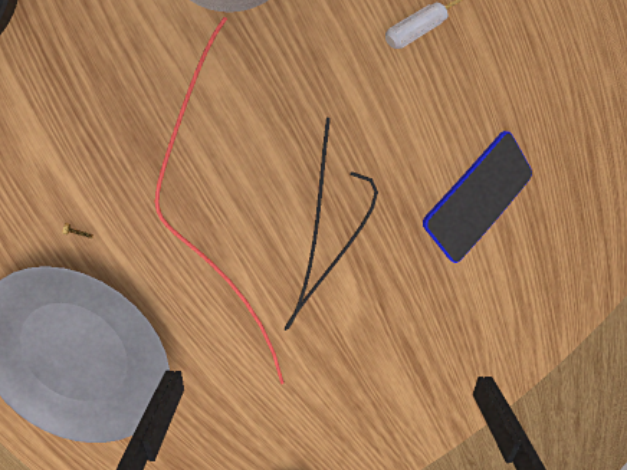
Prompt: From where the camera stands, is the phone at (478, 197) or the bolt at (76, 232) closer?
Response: the bolt

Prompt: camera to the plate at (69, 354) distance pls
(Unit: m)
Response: Looks like 0.32m.

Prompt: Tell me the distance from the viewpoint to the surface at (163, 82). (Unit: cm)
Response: About 28cm from the camera.

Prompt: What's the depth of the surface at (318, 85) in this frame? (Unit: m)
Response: It's about 0.32m away.

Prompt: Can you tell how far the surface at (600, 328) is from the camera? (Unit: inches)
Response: Maybe 66in.

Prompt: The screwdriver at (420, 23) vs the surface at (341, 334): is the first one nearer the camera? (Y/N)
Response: Y

